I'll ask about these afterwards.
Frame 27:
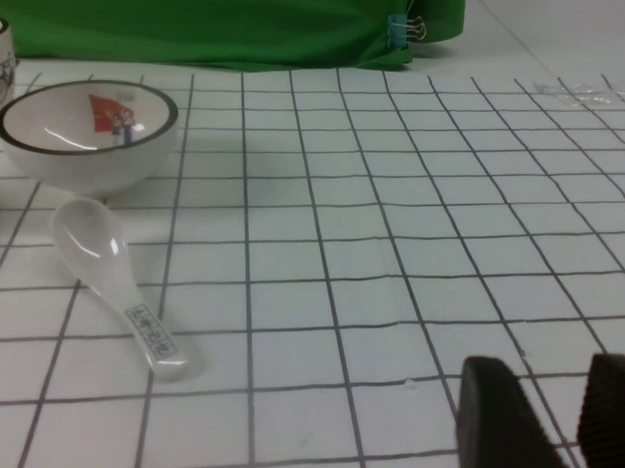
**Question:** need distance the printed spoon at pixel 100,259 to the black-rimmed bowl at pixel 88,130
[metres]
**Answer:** 0.14 metres

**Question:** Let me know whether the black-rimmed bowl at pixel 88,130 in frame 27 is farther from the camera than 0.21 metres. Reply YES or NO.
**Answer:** YES

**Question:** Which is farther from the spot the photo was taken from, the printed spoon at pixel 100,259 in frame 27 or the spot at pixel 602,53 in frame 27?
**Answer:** The spot at pixel 602,53 in frame 27

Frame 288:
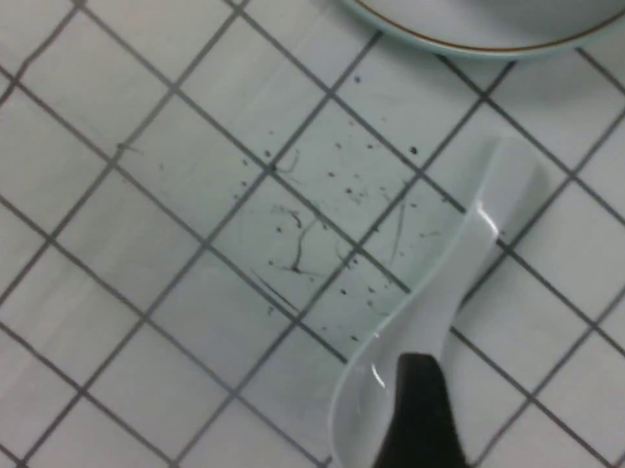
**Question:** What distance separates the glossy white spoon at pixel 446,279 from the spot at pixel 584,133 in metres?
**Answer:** 0.09 metres

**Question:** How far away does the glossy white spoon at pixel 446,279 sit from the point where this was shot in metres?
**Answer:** 0.24 metres

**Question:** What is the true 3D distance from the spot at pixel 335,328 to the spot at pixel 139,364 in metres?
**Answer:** 0.08 metres

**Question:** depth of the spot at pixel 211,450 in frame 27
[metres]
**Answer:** 0.26 metres

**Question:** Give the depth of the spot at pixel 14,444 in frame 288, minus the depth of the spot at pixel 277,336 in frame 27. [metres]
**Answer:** -0.07 metres

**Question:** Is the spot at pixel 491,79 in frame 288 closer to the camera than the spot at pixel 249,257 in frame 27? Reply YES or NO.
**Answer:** YES

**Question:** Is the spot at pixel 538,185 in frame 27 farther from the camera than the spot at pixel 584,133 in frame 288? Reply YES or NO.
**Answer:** YES

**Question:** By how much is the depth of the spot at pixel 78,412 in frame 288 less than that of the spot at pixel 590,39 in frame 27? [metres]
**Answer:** 0.54 metres

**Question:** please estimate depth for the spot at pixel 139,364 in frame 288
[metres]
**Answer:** 0.25 metres

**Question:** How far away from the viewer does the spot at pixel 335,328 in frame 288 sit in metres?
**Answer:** 0.25 metres

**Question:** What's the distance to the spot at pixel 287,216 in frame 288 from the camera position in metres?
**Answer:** 0.25 metres

